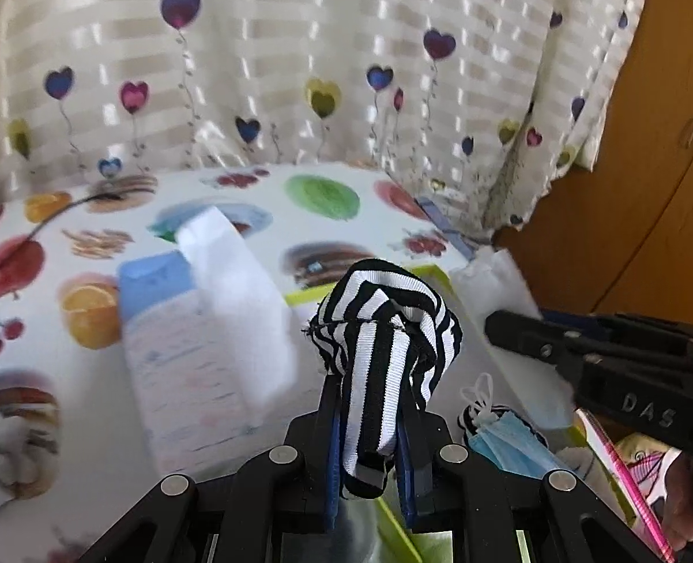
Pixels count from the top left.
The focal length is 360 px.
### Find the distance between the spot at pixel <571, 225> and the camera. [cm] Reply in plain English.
The distance from the camera to the spot at pixel <571, 225> is 81.9 centimetres.

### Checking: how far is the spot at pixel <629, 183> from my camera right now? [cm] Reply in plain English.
Along the camera's viewing axis, the spot at pixel <629, 183> is 64.7 centimetres out.

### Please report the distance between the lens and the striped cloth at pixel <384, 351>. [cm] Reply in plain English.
The striped cloth at pixel <384, 351> is at a depth of 9.8 centimetres.

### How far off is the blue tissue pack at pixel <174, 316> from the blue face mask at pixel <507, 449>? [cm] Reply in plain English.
The Euclidean distance from the blue face mask at pixel <507, 449> to the blue tissue pack at pixel <174, 316> measures 18.4 centimetres.

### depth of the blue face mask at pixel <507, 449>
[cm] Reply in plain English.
The camera is separated from the blue face mask at pixel <507, 449> by 15.7 centimetres.

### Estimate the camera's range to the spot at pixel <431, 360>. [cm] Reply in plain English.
The camera sees the spot at pixel <431, 360> at a depth of 10.7 centimetres.

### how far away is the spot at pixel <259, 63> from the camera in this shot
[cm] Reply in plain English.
The image puts the spot at pixel <259, 63> at a depth of 45.3 centimetres.

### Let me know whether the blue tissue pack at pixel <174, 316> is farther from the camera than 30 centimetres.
no

